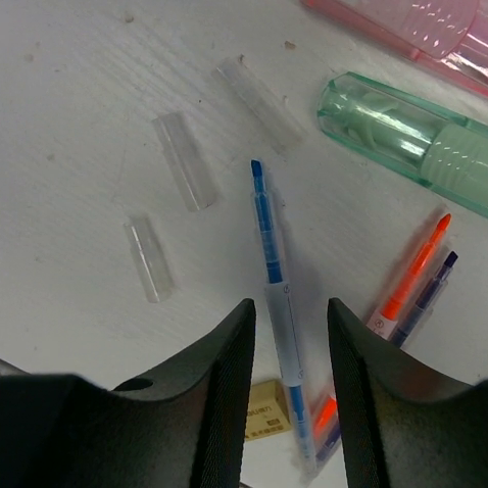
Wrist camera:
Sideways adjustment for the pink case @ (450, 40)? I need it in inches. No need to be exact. 2 in right or so.
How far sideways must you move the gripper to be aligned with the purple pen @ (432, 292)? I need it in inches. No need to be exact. Approximately 2 in right.
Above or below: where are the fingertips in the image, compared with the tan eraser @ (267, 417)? The fingertips appear above the tan eraser @ (267, 417) in the image.
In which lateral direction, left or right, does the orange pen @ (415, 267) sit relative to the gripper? The orange pen @ (415, 267)? right.
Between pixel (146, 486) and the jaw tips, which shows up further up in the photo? The jaw tips are further up in the photo.
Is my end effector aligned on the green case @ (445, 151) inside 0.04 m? No
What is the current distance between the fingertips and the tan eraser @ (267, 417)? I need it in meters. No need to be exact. The tan eraser @ (267, 417) is 0.07 m away.
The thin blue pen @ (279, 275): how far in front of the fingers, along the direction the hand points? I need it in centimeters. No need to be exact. Around 1 cm forward.
